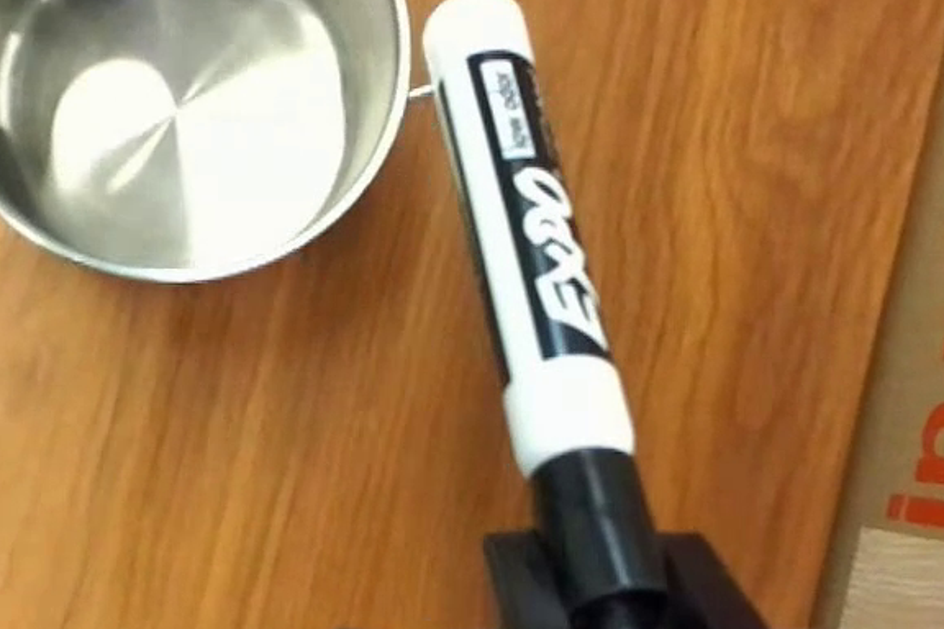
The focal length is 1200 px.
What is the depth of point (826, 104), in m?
0.324
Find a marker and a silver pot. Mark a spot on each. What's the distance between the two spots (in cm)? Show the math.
Marker: pixel (569, 413), depth: about 16.7 cm
Silver pot: pixel (161, 23), depth: about 29.7 cm
Gap in the image plane: about 13.3 cm
Depth gap = 29.7 - 16.7 = 13.0 cm
Straight-line distance = sqrt(gap in the image plane^2 + depth gap^2) = sqrt(13.3^2 + 13.0^2) = 18.6 cm
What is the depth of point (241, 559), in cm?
31.0
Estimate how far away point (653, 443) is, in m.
0.324
